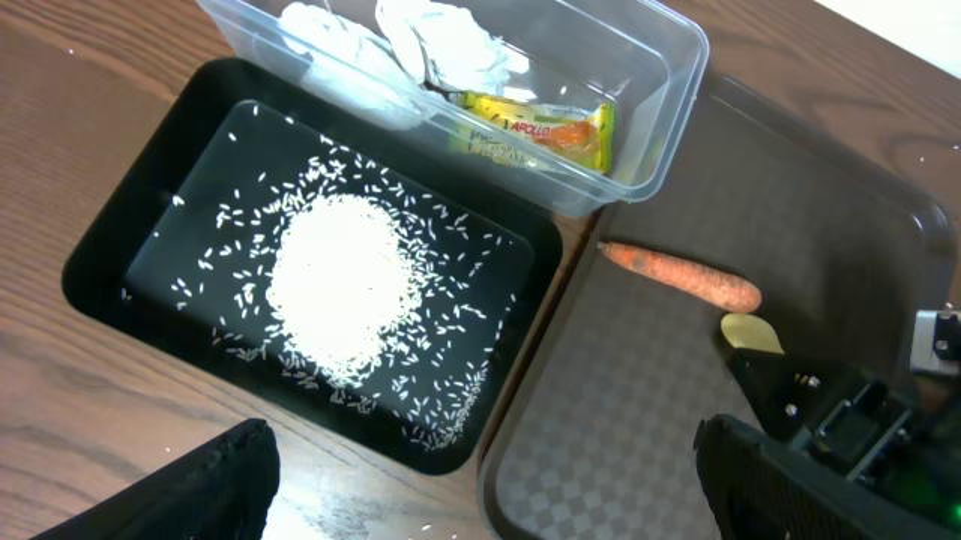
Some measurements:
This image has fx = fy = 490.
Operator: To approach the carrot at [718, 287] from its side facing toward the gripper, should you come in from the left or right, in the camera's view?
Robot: left
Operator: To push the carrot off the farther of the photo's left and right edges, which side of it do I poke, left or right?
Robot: right
